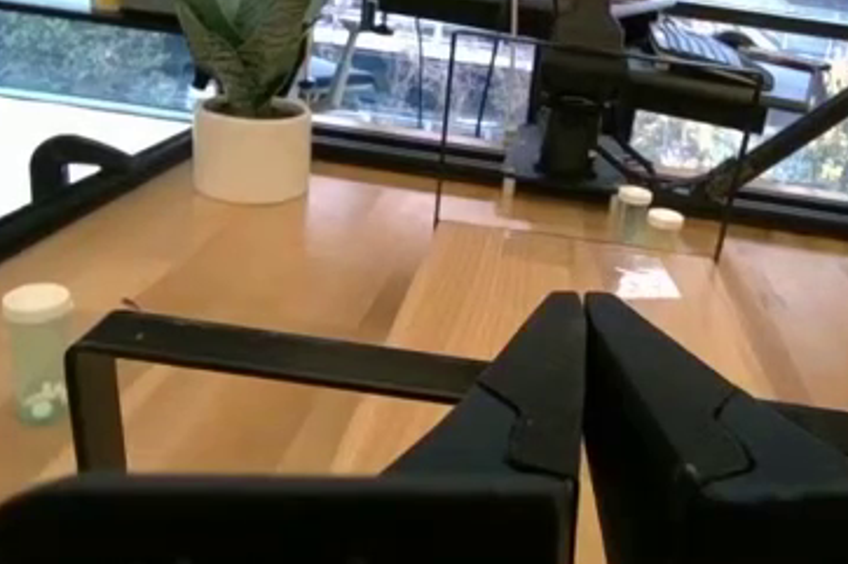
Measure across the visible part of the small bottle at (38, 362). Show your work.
Actual size ~ 6.6 cm
Edges: (38, 284), (38, 422)
Size in pixels = 422 - 284 = 138 px
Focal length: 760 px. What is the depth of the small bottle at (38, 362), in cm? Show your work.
Depth = focal length * actual size / size in pixels = 760 * 6.6 / 138 = 36.3 cm
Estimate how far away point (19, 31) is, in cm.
220.8
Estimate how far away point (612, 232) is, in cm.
66.2
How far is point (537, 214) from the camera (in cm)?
70.5
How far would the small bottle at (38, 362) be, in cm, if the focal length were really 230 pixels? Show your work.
Depth = focal length * actual size / size in pixels = 230 * 6.6 / 138 = 11.0 cm
